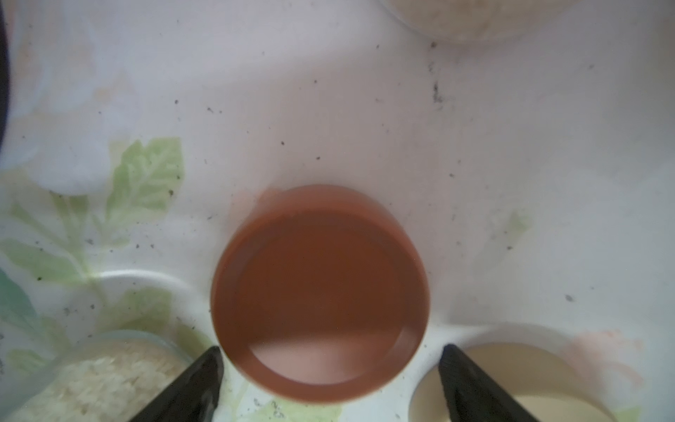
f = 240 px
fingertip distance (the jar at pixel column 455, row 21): 0.12 m
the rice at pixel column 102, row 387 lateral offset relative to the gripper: left: 0.10 m
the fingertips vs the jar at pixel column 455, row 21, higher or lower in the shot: lower
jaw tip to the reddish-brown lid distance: 0.03 m
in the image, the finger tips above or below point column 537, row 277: below
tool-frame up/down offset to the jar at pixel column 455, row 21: up: 0.11 m
